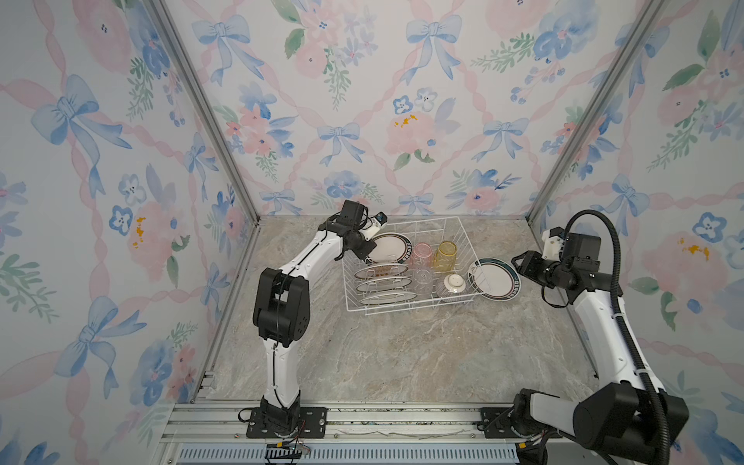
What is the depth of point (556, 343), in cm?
89.6
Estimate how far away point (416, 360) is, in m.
0.861
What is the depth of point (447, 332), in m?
0.917
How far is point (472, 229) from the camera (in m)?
1.195
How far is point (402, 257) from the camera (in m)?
1.035
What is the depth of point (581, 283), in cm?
54.0
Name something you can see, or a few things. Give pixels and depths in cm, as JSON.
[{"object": "clear glass cup", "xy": [359, 329], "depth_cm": 92.1}]
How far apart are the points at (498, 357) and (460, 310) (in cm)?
17.6
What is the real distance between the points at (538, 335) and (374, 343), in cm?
51.5
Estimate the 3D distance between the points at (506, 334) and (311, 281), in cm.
66.2
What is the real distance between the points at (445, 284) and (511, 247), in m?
0.373
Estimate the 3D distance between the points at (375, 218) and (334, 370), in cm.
46.2
